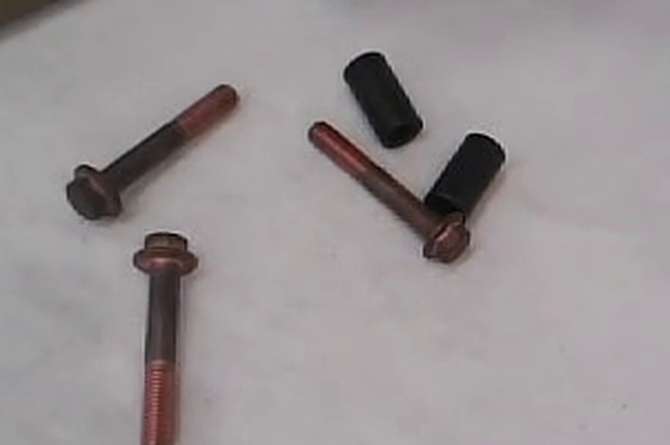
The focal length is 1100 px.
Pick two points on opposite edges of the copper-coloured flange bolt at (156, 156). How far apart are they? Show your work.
Physical size ≈ 6.8 cm
Opposite edges: (71, 206), (225, 117)
Size in the image = √((225 − 71)² + (206 − 117)²) = 178 px
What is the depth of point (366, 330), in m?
0.389
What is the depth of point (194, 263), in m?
0.380
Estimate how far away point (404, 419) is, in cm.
37.7
